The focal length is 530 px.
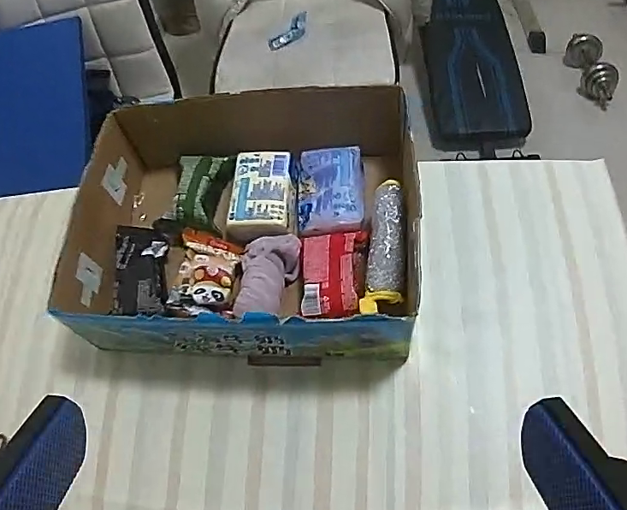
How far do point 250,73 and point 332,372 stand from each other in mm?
866

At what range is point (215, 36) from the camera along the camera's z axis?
4.400 feet

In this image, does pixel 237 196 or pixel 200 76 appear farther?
pixel 200 76

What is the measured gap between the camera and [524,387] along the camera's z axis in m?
0.463

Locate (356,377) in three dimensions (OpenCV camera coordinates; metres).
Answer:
(0.041, 0.116, 0.491)

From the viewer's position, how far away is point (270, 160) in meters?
0.561

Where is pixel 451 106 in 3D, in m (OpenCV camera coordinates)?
(0.398, -0.426, 1.447)

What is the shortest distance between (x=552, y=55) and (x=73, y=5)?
1.536 meters

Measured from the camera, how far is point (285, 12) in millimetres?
1258

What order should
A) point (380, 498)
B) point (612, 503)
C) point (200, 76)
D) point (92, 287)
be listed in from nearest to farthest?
1. point (612, 503)
2. point (380, 498)
3. point (92, 287)
4. point (200, 76)

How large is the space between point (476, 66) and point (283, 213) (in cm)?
119.0

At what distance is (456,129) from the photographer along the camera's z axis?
1429 millimetres

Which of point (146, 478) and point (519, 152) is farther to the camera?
point (519, 152)

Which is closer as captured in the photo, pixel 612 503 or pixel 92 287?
pixel 612 503

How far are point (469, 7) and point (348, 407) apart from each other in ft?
4.944

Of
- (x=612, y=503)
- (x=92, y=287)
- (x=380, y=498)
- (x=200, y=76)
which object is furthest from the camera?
(x=200, y=76)

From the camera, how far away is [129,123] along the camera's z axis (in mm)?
570

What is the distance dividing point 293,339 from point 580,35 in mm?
1673

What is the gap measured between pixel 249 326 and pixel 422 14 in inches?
51.23

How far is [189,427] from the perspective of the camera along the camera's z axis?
1.594 feet

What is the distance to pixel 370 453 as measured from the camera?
17.89 inches

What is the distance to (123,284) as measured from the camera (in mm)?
533

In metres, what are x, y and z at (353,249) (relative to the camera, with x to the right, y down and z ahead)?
(0.039, -0.005, 0.511)
